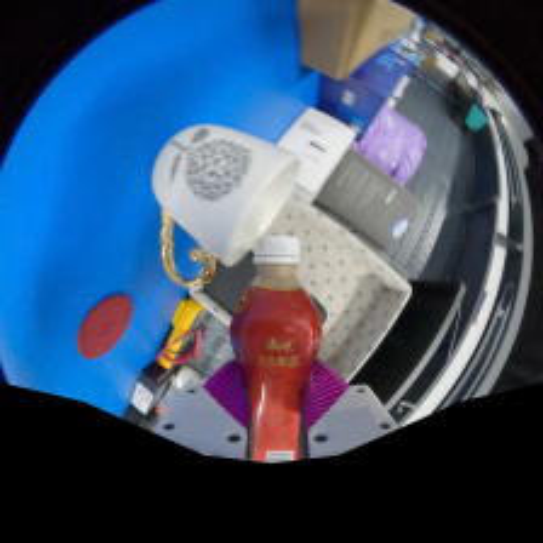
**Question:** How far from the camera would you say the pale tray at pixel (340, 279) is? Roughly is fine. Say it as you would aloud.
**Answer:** Four hundred twenty-nine millimetres

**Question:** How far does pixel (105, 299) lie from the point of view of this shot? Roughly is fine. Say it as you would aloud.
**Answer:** One hundred forty-seven millimetres

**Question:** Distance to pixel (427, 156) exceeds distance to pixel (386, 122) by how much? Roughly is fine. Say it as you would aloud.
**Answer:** Two hundred sixty-one millimetres

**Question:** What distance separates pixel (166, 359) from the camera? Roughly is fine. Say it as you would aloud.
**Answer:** Three hundred sixty-three millimetres

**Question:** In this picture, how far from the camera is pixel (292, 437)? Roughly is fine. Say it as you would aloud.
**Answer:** One hundred three millimetres

